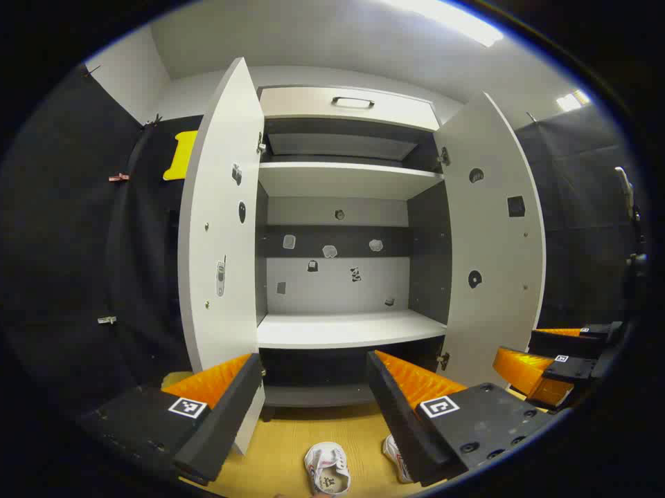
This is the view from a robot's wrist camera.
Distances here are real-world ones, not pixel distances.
what is distance between the point at 149,209 and the point at 491,247
Round it.

about 120cm

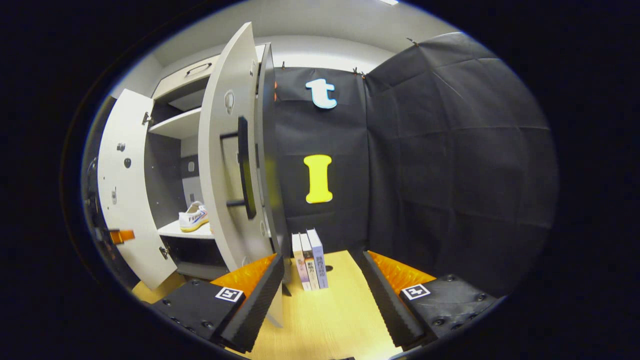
what is distance between the point at 359,143 and the point at 356,94
Round it.

about 43cm

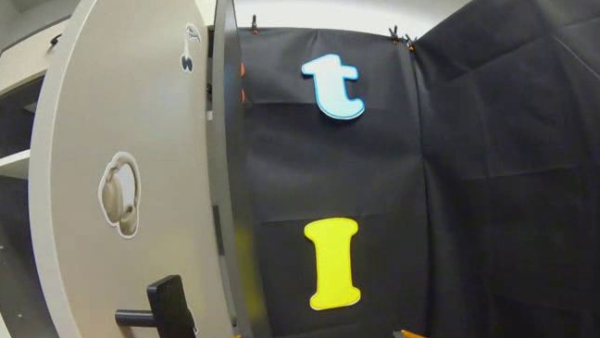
what is distance between the point at 430,8 and the point at 490,89
Round it.

about 85cm

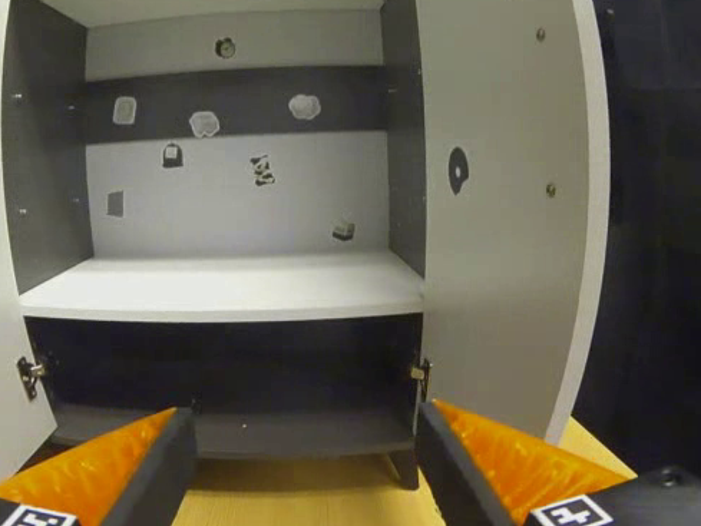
what is distance between the point at 241,422 and the point at 638,208
Round it.

about 94cm

